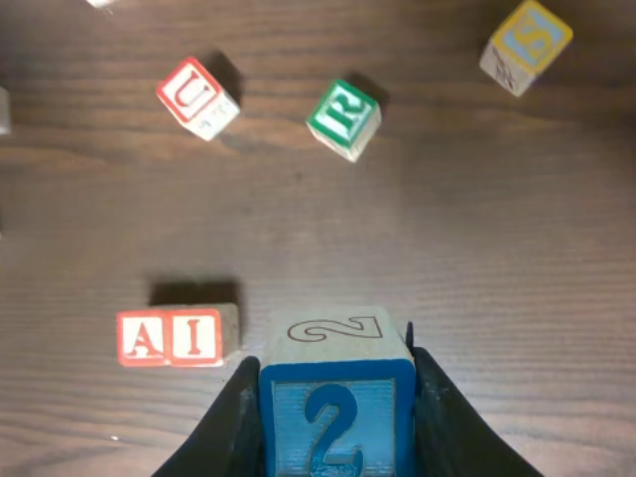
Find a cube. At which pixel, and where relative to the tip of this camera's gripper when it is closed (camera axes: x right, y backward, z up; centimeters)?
(145, 337), offset (-9.8, -14.6, -2.1)

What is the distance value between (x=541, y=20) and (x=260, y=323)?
8.86 inches

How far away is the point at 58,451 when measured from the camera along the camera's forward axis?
0.28 m

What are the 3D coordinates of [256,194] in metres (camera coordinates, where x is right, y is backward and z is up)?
(-0.038, -0.266, 0.027)

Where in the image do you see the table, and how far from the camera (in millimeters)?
(528,265), 238 millimeters

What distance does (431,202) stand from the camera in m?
0.25

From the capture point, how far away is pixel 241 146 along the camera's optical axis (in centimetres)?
26.9

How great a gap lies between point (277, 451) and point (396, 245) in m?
0.18

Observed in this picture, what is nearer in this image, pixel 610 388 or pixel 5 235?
pixel 610 388

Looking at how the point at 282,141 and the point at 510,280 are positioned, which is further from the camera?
the point at 282,141

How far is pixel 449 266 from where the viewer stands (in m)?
0.24

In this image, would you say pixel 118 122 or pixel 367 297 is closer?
pixel 367 297

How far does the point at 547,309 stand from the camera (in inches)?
9.28

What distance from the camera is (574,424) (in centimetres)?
23.1

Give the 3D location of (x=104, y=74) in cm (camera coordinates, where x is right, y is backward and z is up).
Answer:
(-14.2, -28.7, 10.9)

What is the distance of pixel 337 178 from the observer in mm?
258

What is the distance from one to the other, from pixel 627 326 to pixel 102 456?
0.32 m

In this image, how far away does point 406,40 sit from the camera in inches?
10.04

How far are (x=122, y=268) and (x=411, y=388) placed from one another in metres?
0.25
